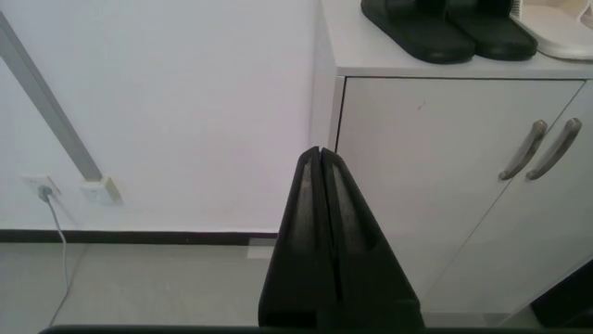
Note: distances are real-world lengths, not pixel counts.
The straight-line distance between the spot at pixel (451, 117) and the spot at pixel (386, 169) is 3.1 inches.
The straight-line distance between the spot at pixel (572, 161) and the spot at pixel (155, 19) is 22.1 inches.
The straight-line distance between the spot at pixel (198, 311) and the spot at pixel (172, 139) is 16.1 inches.
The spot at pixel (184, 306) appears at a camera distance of 28.0 inches.
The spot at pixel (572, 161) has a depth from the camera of 12.6 inches.
